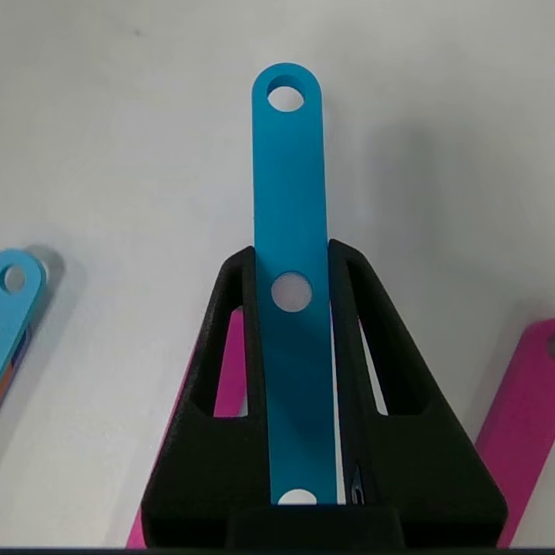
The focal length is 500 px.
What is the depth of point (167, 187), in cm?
17.6
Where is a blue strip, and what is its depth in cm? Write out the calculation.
Position in the image: (291, 254)
Edges: (282, 63), (305, 488)
Size in the image = sqrt((305 - 282)**2 + (488 - 63)**2) = 426 px
Real size ~ 10.9 cm
Distance = focal length * real size / size in the image = 500 * 10.9 / 426 = 12.8 cm
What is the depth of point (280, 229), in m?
0.128
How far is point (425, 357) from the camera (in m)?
0.161
